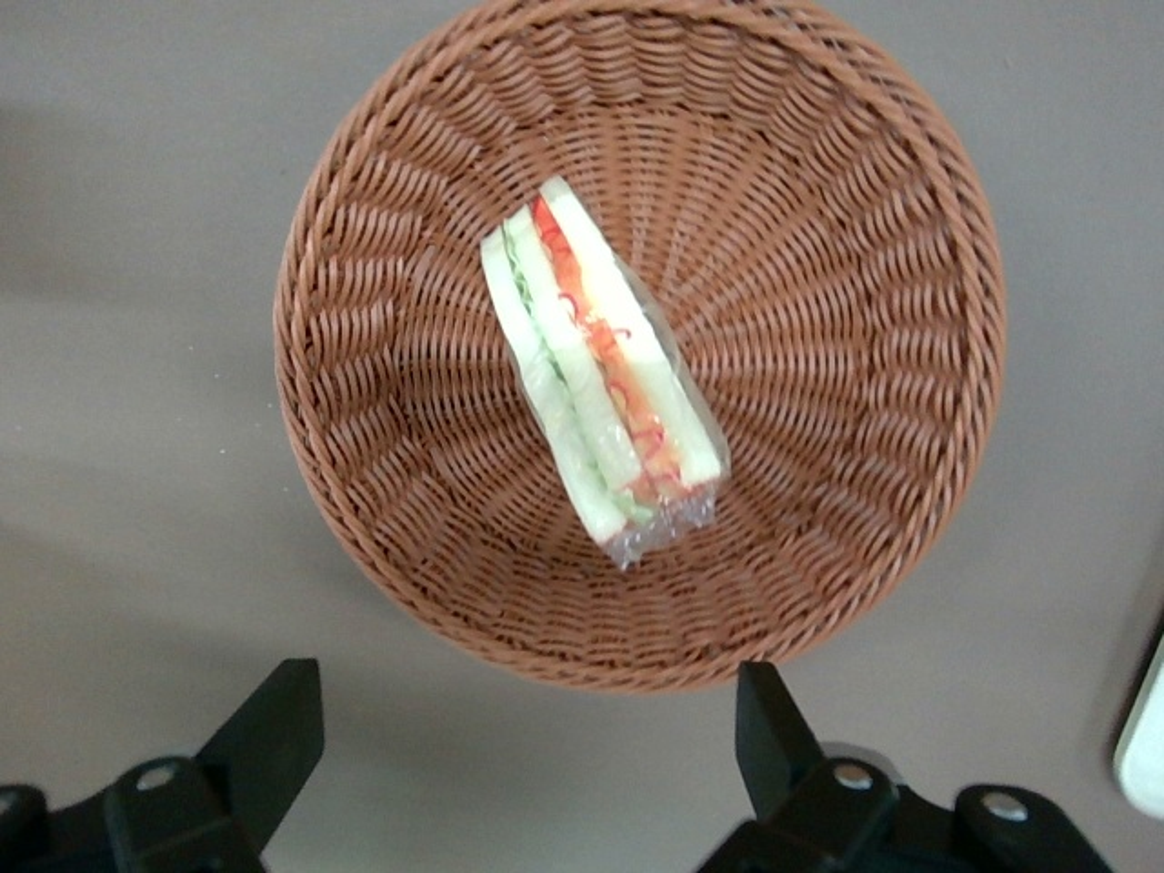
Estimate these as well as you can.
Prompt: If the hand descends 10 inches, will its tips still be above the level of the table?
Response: no

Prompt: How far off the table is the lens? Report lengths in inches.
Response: ~13.2 inches

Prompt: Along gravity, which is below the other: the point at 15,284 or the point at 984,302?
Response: the point at 15,284

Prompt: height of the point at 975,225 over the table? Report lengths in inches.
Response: ~2.3 inches

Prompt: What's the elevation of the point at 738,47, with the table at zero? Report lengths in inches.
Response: ~1.7 inches

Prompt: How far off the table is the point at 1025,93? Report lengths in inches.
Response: ~0.0 inches

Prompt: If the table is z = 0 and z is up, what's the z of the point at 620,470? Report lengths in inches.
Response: ~4.9 inches

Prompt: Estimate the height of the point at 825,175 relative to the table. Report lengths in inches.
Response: ~0.7 inches

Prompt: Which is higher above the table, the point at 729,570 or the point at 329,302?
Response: the point at 329,302

